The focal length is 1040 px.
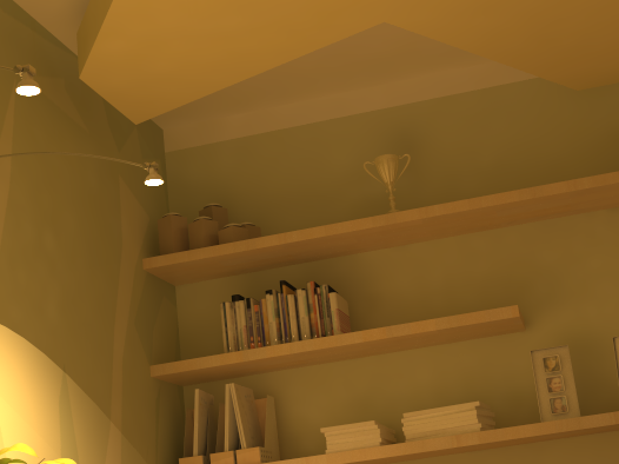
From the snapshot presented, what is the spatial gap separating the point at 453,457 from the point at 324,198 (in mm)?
1116

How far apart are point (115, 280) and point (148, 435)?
21.6 inches

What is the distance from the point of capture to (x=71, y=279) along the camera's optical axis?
3.32 metres

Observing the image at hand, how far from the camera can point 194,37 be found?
311 centimetres

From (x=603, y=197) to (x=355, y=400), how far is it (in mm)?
1164

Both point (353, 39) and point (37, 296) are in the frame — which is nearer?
point (37, 296)

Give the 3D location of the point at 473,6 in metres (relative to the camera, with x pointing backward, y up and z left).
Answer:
(-3.09, 0.67, -0.49)

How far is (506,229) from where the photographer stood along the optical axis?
152 inches

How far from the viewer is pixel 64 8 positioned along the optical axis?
337 centimetres

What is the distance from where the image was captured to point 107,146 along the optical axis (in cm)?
378

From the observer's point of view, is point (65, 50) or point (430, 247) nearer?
point (65, 50)

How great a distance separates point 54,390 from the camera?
10.1ft

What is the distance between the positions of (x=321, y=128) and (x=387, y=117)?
269 millimetres

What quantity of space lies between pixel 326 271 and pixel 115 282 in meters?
0.82

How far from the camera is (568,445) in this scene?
3.60 metres

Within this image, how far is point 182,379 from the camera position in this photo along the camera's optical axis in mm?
3903

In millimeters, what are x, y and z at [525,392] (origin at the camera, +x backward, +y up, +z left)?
(-3687, -577, -775)

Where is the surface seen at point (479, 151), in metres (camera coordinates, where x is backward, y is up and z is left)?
(-3.97, 0.31, -0.65)

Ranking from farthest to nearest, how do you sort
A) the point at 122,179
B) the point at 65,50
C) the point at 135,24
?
the point at 122,179 > the point at 65,50 > the point at 135,24

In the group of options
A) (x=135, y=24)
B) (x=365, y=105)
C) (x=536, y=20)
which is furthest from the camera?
(x=365, y=105)

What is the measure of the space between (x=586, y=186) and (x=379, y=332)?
868 millimetres

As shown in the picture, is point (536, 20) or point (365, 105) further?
point (365, 105)

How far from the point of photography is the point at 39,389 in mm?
3002
